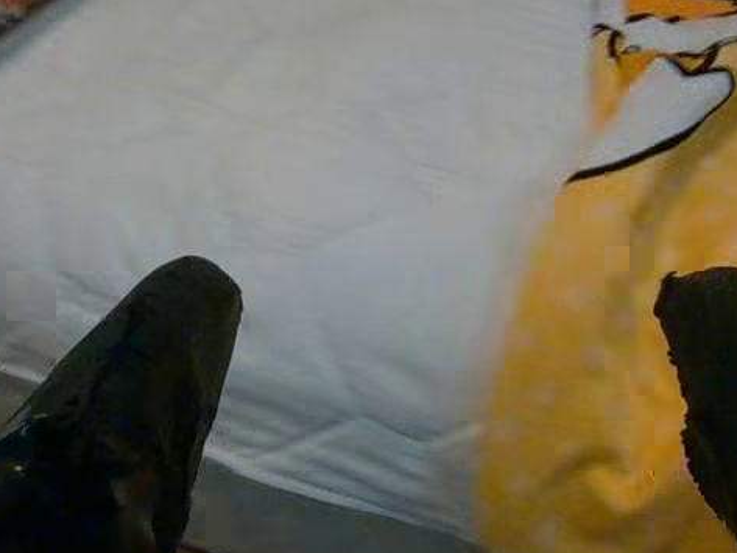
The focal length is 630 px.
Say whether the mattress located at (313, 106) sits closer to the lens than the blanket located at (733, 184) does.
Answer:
No.
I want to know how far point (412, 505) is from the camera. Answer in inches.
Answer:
Approx. 13.3 inches.
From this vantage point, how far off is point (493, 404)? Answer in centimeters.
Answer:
Approx. 28.4 centimeters.
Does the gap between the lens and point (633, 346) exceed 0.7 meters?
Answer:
No.
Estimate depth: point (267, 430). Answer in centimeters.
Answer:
Approx. 35.1 centimeters.
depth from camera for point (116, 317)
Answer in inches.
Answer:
Approx. 3.2 inches.
